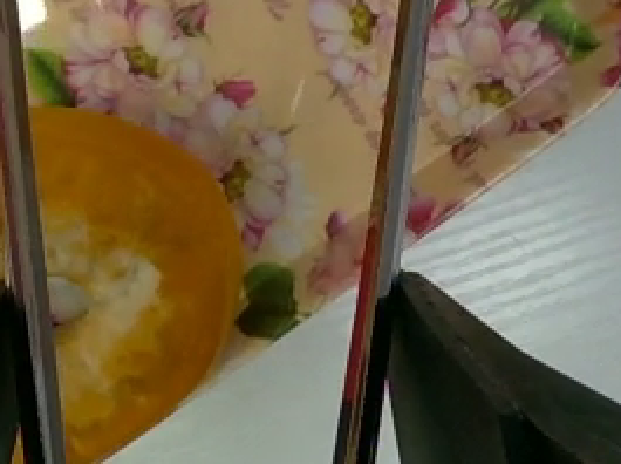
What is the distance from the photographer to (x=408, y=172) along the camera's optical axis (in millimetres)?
234

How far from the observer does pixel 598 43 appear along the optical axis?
0.751 ft

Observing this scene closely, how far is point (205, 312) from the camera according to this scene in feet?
0.686

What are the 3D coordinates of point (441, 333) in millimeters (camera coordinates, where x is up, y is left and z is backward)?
(-13, -16, -120)

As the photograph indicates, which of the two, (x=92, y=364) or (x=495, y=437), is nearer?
(x=495, y=437)

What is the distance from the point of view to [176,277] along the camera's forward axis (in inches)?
8.00

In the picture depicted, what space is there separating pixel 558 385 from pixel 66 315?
13.3 cm

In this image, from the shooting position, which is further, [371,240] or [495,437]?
[371,240]

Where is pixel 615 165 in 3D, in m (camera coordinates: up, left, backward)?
(0.017, -0.078, -0.244)

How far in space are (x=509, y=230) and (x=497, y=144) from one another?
0.084 feet

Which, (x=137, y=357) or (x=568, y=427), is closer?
(x=568, y=427)

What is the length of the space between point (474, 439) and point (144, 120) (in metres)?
0.148

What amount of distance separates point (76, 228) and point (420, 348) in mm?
94

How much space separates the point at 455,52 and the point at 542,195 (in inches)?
1.72

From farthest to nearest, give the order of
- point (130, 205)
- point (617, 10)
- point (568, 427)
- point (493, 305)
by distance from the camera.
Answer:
point (493, 305) → point (617, 10) → point (130, 205) → point (568, 427)

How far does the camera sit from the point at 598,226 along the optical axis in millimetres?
246

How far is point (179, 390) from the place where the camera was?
0.215 m

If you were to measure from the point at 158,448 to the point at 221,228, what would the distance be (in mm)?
72

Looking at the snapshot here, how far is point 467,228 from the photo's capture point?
243 mm

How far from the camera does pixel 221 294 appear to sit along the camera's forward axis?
0.212 meters

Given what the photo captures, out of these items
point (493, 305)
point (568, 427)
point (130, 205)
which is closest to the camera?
point (568, 427)

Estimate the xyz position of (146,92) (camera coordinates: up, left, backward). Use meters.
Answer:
(0.035, 0.041, -0.227)

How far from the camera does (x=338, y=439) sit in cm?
25.1
